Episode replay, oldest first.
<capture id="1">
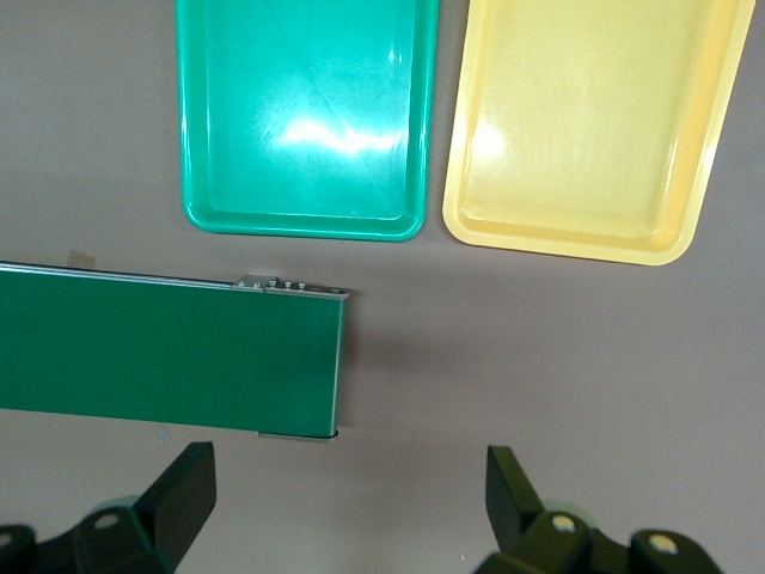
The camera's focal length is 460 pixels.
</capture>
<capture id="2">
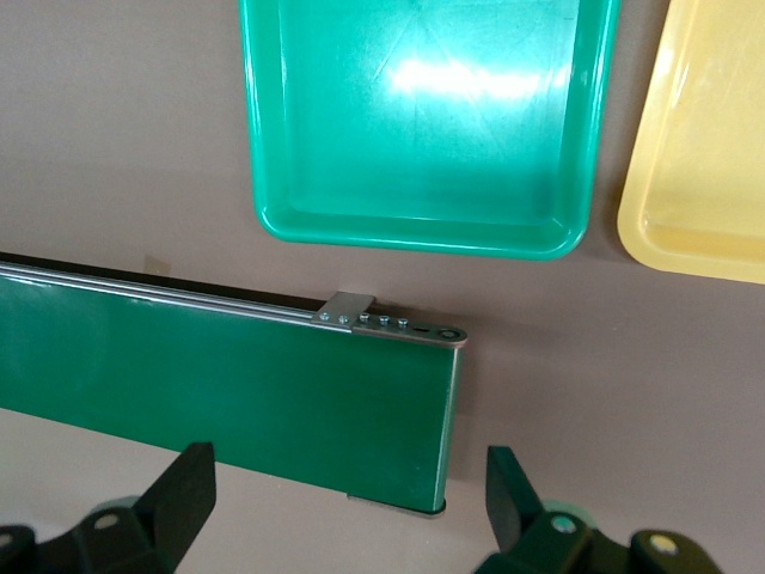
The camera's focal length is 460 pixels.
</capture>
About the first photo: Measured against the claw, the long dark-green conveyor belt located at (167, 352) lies left.
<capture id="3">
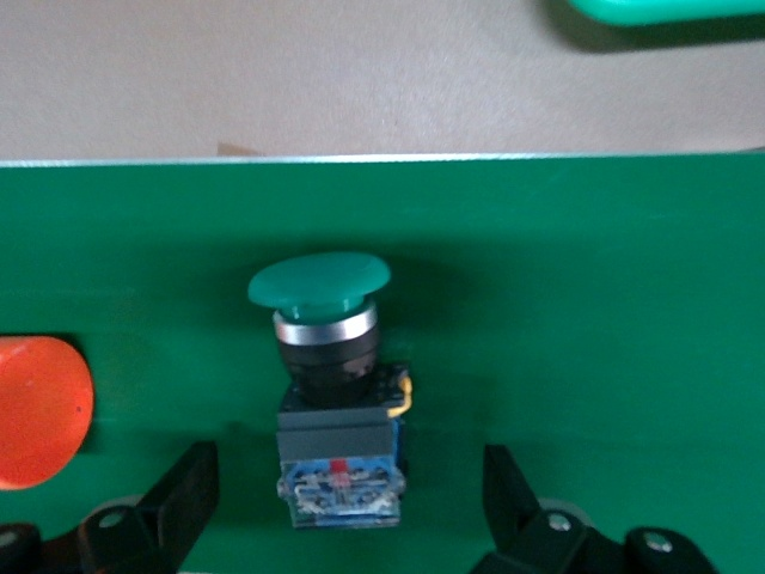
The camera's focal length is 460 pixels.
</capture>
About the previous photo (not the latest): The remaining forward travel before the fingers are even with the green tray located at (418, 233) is 0.199 m.
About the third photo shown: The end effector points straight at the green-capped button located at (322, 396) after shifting 0.007 m left and 0.033 m up.
